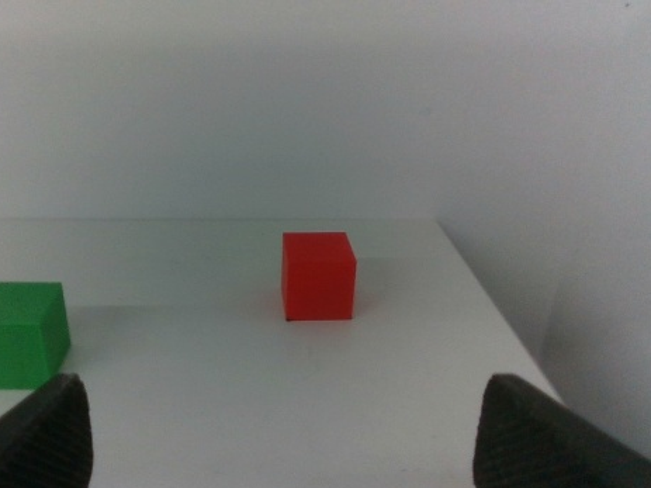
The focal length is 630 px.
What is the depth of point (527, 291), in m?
0.71
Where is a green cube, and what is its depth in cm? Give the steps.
Location: (11, 324)
Endpoints: (12, 283), (12, 388)
Apparent span = 388 - 283 = 105 px
Real span ≈ 6.9 cm
Distance = focal length · real span / apparent span = 630 · 6.9 / 105 = 41.4 cm
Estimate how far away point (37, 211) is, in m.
0.64
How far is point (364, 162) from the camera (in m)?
0.64
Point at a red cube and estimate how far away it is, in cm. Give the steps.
Location: (317, 252)
Endpoints: (319, 232), (319, 319)
Apparent span = 319 - 232 = 87 px
Real span ≈ 6.8 cm
Distance = focal length · real span / apparent span = 630 · 6.8 / 87 = 49.2 cm
